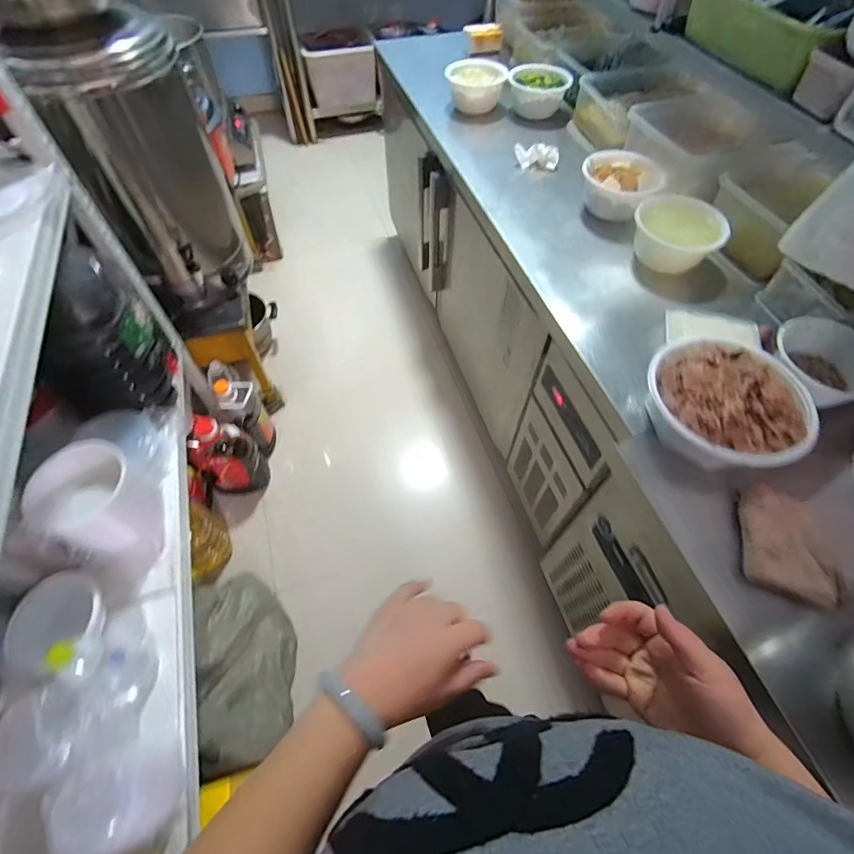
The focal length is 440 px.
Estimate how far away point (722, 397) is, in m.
0.648
